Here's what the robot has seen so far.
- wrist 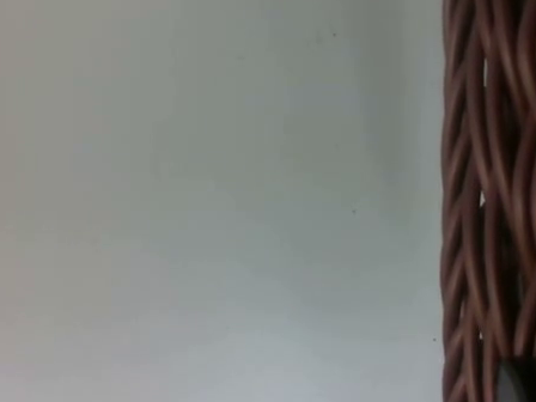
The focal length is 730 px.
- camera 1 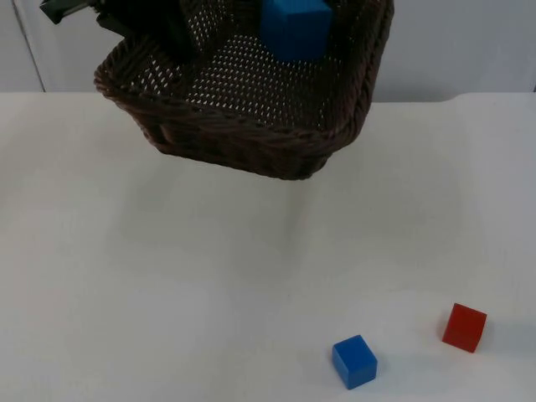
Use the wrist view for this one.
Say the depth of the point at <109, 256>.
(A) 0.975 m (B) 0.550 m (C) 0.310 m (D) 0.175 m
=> C
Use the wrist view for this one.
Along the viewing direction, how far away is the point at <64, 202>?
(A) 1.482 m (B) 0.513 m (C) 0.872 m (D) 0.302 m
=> D
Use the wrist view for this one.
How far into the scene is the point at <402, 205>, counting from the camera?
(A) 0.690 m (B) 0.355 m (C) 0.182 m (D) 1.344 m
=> B
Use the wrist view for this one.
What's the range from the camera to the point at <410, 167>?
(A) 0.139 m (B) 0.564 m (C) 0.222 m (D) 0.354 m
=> D
